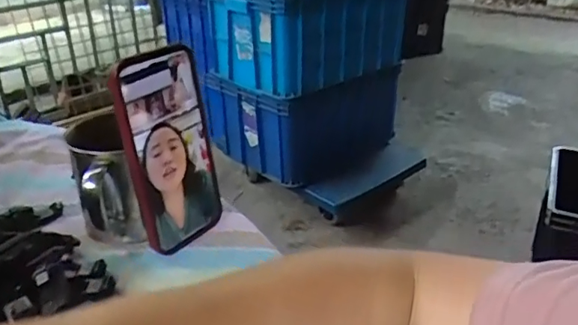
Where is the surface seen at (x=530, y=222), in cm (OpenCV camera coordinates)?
(85.9, 21.2, 188.9)

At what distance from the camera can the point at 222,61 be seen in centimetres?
188.5

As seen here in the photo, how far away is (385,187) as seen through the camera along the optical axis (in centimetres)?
200.4

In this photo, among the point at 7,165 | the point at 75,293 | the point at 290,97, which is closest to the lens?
the point at 75,293

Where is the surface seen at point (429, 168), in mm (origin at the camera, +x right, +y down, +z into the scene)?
(593, 27, 2243)

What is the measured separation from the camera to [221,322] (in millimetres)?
258

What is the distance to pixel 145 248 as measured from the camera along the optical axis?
0.439 m

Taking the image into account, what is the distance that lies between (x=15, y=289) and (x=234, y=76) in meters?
1.545

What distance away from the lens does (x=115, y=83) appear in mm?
379

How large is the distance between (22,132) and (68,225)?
22.0cm

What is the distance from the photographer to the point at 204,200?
46.0 cm

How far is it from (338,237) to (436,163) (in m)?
0.681

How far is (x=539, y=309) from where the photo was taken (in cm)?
26.4

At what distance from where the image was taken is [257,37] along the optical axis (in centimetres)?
166.3

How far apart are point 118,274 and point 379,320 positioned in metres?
0.217

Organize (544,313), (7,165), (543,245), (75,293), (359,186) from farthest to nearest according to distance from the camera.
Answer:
(359,186), (543,245), (7,165), (75,293), (544,313)

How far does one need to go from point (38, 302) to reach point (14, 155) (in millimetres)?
300

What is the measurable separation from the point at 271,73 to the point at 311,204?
1.762 feet

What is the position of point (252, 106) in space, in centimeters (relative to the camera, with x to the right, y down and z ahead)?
(-12.4, -19.1, 181.8)

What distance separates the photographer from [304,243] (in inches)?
74.41

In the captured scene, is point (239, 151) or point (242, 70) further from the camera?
point (239, 151)

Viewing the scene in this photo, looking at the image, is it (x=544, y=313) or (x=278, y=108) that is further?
(x=278, y=108)

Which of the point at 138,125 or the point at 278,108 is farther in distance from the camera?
the point at 278,108
